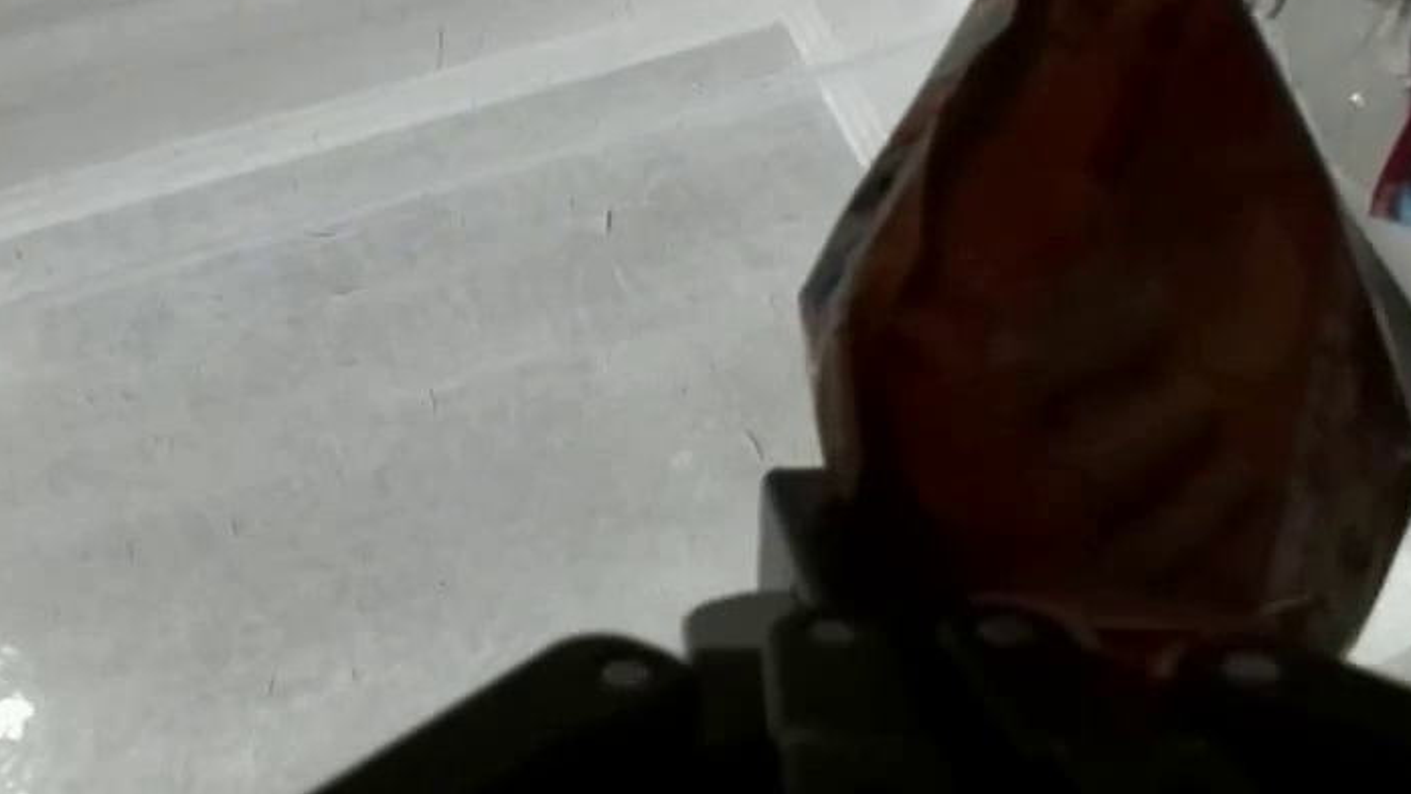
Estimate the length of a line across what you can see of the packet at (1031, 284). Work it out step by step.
True span ≈ 5.9 cm
Opposite edges: (814, 395), (1313, 142)
Span in pixels = √((1313 - 814)² + (395 - 142)²) = 559 px
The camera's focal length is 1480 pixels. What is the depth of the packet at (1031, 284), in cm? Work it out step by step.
Distance = focal length × true span / span in pixels = 1480 × 5.9 / 559 = 15.6 cm
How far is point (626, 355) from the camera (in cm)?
46.9
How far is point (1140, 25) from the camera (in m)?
0.156
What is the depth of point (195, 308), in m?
0.474
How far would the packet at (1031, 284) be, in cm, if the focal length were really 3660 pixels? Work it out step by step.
Distance = focal length × true span / span in pixels = 3660 × 5.9 / 559 = 38.6 cm
